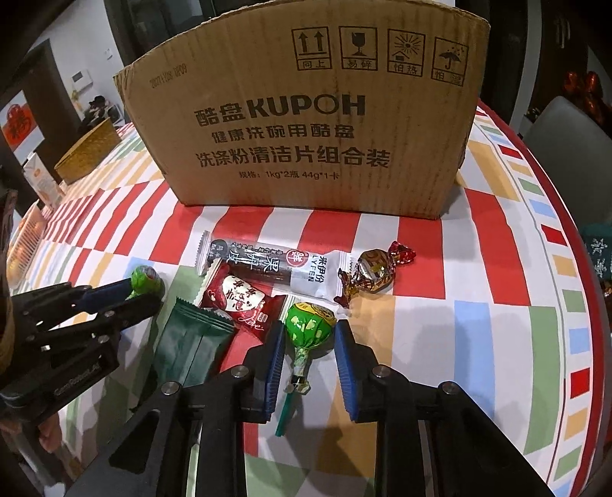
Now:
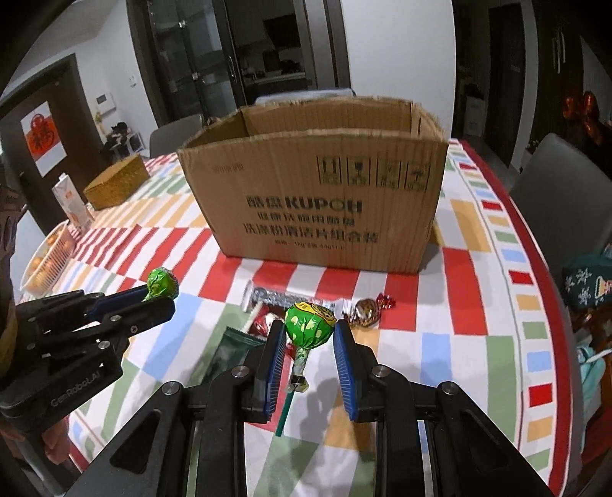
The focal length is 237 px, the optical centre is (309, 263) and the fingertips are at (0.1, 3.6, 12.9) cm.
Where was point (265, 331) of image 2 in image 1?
[222, 303]
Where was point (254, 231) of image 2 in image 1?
[210, 163]
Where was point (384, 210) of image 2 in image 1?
[400, 112]
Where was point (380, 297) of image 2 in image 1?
[393, 248]
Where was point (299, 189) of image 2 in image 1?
[267, 84]
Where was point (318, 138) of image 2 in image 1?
[293, 3]
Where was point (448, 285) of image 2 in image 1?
[479, 236]
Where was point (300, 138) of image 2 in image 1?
[266, 6]
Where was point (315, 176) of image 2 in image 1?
[291, 60]
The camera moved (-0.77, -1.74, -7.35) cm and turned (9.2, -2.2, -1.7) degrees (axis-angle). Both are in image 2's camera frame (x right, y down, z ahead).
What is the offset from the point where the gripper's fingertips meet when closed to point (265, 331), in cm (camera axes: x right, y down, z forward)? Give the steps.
Same point in image 1: (222, 303)
Lens distortion: small
Without the rotation = (222, 303) rotated by (-9.2, 2.2, 1.7) degrees = (227, 340)
Parallax in x = 227 - 265 = -38 px
Pixels from centre = 227 - 309 = -82 px
Depth = (focal length × move right - pixels from centre × move ahead) / parallax = (237 × (-0.77) - (-82) × (-7.35)) / (-38) = (-182.49 - 602.7) / (-38) = -785.19 / (-38) = 20.7 cm
Right of the camera ≈ -4.0 cm
Down from the camera ≈ 6.2 cm
Offset = (right, down, depth) - fingertips = (-4.0, 6.2, 20.7) - (0.1, 3.6, 12.9) = (-4.1, 2.6, 7.8) cm
Would the fingertips close on that exact spot? no
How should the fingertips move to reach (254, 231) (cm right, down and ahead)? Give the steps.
Same point in image 1: (210, 163)
Lens distortion: too large to triangulate
Depth by eye ≈ 23.9 cm
Right of the camera ≈ -5.7 cm
Down from the camera ≈ -3.3 cm
Offset = (right, down, depth) - fingertips = (-5.7, -3.3, 23.9) - (0.1, 3.6, 12.9) = (-5.8, -6.9, 11.0) cm
Would the fingertips close on that exact spot? no
